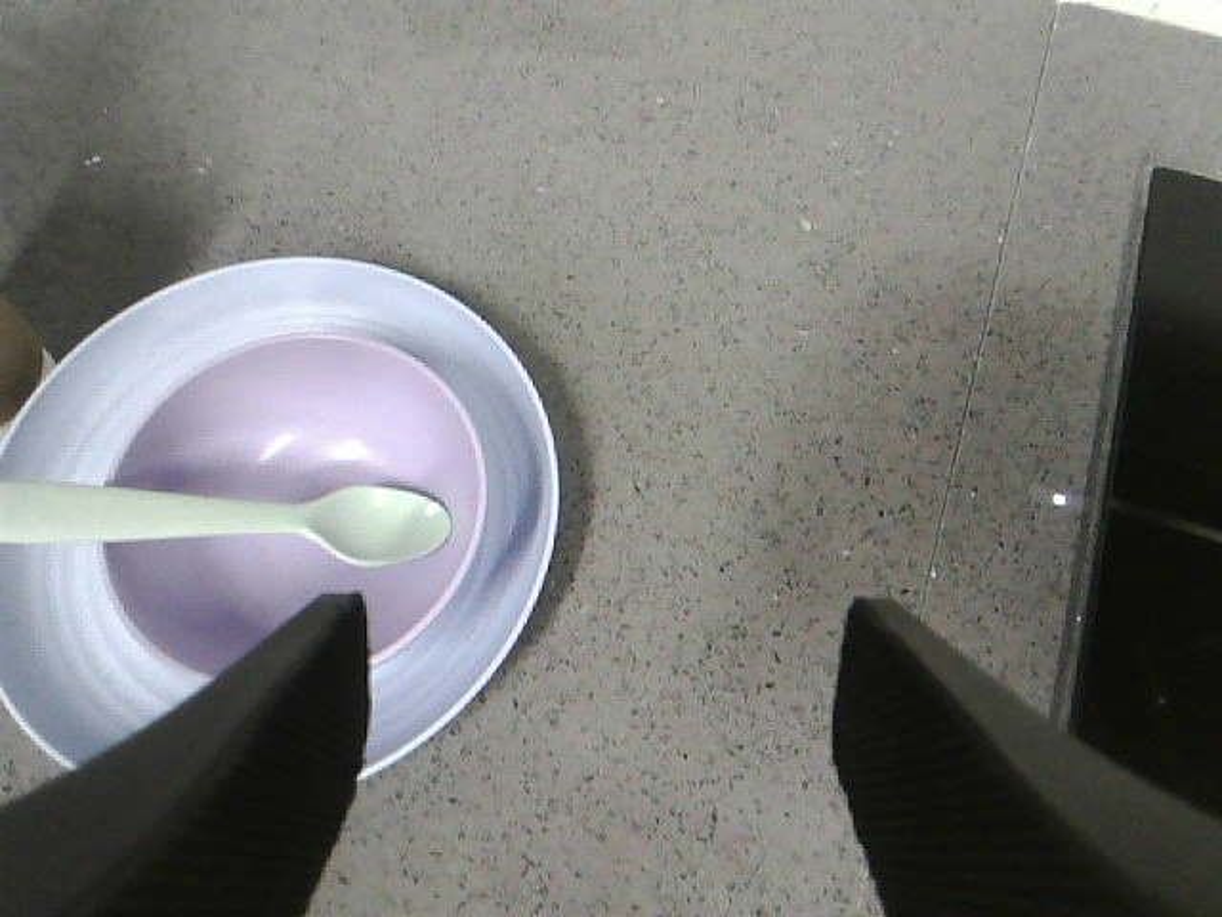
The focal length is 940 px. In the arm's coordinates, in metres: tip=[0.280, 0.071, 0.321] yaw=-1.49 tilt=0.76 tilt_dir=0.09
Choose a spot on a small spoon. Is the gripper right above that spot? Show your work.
Small spoon: pixel (375, 526)
Where the gripper would land: (600, 761)
Error right in the picture ≈ -0.088 m
Error up in the picture ≈ 0.085 m
Picture right, in the arm's axes = (cos(yaw), sin(yaw)) = (cos(-1.49), sin(-1.49)) = (0.081, -0.997)
Picture up, in the arm's axes = (-sin(yaw), cos(yaw)) = (0.997, 0.081)
Move = error right * picture right + error up * picture up = -0.088 * (0.081, -0.997) + 0.085 * (0.997, 0.081) = (0.078, 0.095) m
New position = tip + move = (0.280, 0.071) + (0.078, 0.095) = (0.358, 0.166) m
Distance to move = sqrt(0.078^2 + 0.095^2) = 0.123 m
Lined up (within 0.02 m)? 0.123 >= 0.02, so no
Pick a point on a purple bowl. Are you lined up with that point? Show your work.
Purple bowl: pixel (302, 415)
Where the gripper would land: (600, 761)
Error right in the picture ≈ -0.122 m
Error up in the picture ≈ 0.132 m
Picture right, in the arm's axes = (cos(yaw), sin(yaw)) = (cos(-1.49), sin(-1.49)) = (0.081, -0.997)
Picture up, in the arm's axes = (-sin(yaw), cos(yaw)) = (0.997, 0.081)
Move = error right * picture right + error up * picture up = -0.122 * (0.081, -0.997) + 0.132 * (0.997, 0.081) = (0.122, 0.132) m
New position = tip + move = (0.280, 0.071) + (0.122, 0.132) = (0.402, 0.203) m
Distance to move = sqrt(0.122^2 + 0.132^2) = 0.180 m
Lined up (within 0.02 m)? 0.180 >= 0.02, so no
